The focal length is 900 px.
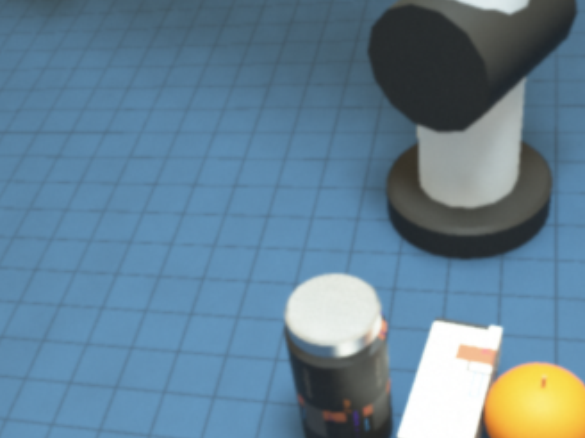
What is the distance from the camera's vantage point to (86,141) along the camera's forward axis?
0.92m

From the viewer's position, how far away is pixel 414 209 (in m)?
0.73

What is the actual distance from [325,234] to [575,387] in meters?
0.27

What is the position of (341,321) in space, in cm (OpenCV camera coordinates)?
(2.8, 6.1, 52.7)

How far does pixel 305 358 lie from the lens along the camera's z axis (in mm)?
533

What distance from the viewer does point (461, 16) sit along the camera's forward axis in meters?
0.60

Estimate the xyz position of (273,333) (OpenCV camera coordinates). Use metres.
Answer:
(-0.015, 0.091, 0.698)

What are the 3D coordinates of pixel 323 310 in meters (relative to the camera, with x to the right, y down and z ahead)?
(0.018, 0.055, 0.535)

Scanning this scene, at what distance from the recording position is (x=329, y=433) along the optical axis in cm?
57.7

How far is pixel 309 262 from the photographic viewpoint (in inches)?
29.57

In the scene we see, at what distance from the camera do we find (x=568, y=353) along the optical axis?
653 millimetres

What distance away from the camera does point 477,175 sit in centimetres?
70.3

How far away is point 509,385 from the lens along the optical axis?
0.57 metres

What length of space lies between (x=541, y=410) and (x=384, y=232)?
0.819ft
